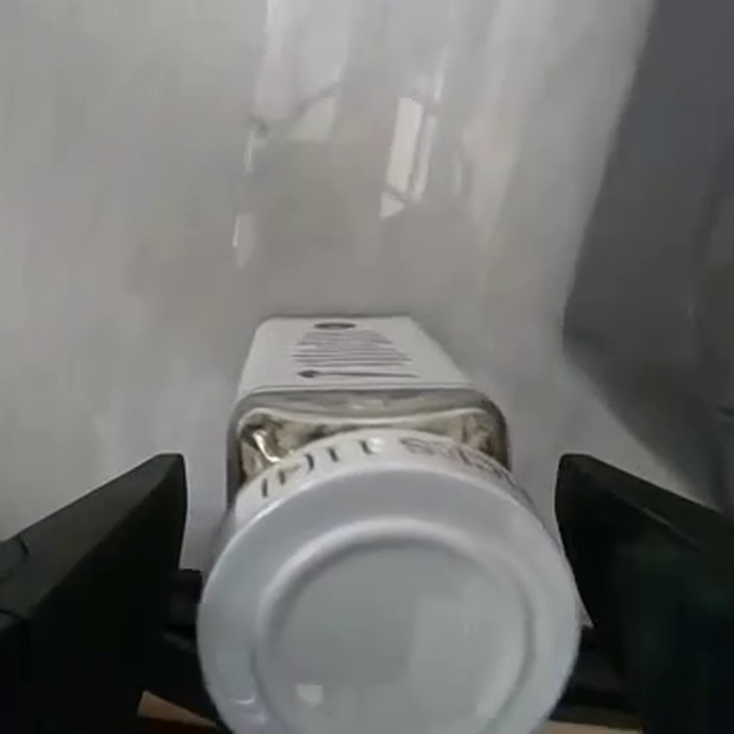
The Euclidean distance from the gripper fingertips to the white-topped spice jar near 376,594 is 3.3 centimetres.
